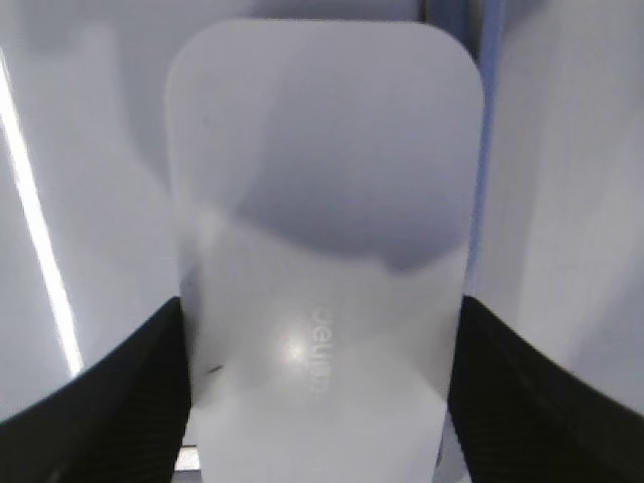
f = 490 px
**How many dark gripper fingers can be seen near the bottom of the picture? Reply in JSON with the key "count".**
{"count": 2}

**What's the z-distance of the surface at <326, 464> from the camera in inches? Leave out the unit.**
4.9

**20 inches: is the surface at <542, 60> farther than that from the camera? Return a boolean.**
False

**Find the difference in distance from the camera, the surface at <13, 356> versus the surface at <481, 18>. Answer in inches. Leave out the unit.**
1.6

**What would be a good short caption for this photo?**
Rounded grey object between dark gripper fingers

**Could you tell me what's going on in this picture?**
A smooth, pale grey object with rounded corners sits close to the camera between two dark gripper fingers, above a blurry grey surface.

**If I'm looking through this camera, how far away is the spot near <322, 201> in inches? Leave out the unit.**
3.9

